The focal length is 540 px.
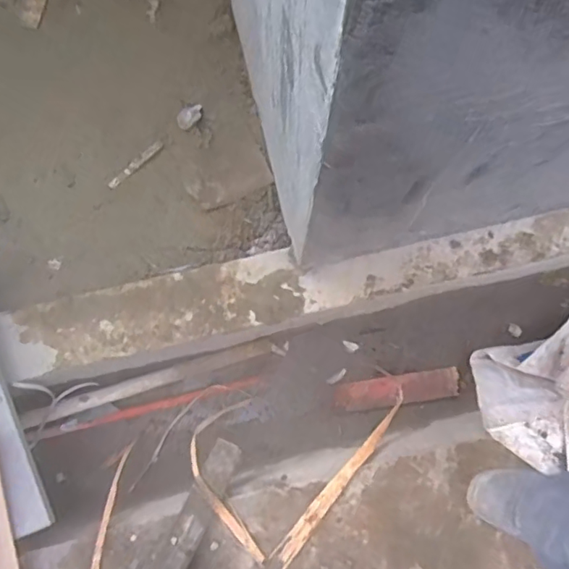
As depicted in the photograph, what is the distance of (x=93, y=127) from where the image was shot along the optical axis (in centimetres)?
115.7

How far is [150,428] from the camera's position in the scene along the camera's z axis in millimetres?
1203

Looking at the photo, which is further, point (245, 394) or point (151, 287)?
point (245, 394)

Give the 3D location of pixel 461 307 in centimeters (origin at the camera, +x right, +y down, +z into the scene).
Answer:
(41.7, 5.4, 126.7)

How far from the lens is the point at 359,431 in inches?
47.62

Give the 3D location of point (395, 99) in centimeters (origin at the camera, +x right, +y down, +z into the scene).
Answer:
(9.4, -15.7, 45.6)

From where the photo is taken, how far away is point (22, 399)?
3.578 ft

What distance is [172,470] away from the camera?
1.21 m

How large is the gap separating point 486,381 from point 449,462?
22.7cm

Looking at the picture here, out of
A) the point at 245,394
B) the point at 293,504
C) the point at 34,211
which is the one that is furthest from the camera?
the point at 245,394

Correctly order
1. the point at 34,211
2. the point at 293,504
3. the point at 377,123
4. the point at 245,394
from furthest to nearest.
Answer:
1. the point at 245,394
2. the point at 34,211
3. the point at 293,504
4. the point at 377,123

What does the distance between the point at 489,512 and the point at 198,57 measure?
1.07 meters

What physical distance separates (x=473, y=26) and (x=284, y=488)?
0.85 meters

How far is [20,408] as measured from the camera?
108.8 cm

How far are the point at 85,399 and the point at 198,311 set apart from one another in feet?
1.15

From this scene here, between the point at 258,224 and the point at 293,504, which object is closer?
the point at 293,504

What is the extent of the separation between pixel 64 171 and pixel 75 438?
1.890 feet

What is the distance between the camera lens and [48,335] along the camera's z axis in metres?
1.02

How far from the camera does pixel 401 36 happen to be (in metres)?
0.37

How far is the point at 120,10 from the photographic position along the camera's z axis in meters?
1.20

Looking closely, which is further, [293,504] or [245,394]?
[245,394]

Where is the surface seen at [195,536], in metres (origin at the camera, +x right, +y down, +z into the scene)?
(-0.163, 0.461, 0.985)

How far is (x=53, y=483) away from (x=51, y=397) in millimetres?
182
